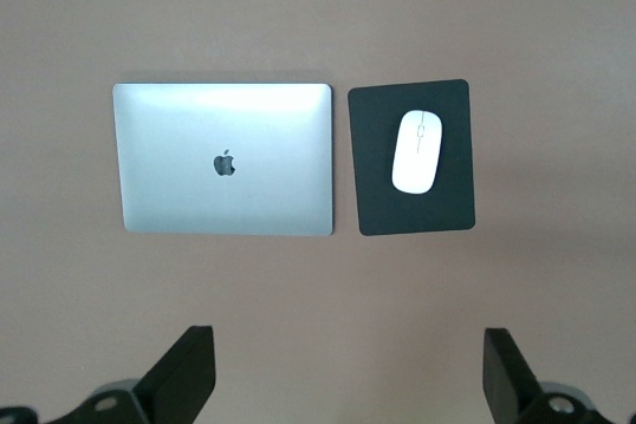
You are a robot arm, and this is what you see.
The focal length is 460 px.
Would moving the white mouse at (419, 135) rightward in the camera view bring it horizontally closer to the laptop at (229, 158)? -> No
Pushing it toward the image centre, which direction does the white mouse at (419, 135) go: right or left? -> Left
